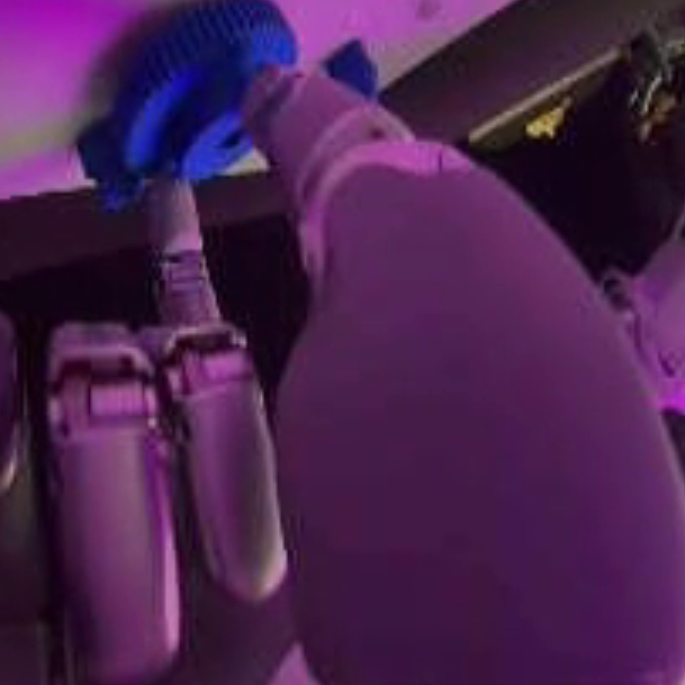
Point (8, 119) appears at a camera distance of 9.8 centimeters.
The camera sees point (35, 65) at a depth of 8.7 centimeters.
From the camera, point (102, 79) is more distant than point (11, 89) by 2.0 centimeters.
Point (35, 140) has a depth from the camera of 11.5 centimeters.
